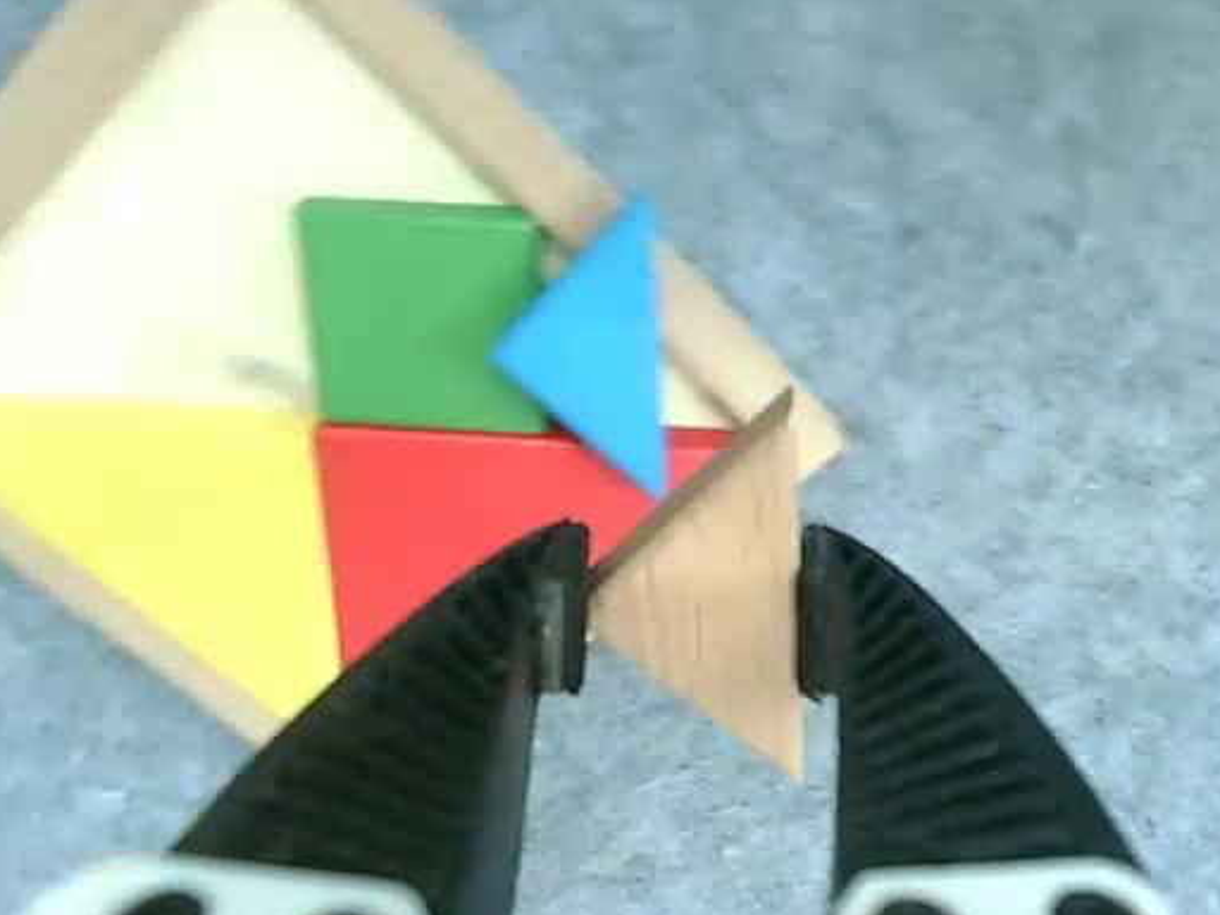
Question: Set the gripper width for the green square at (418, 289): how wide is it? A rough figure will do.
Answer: 3 cm.

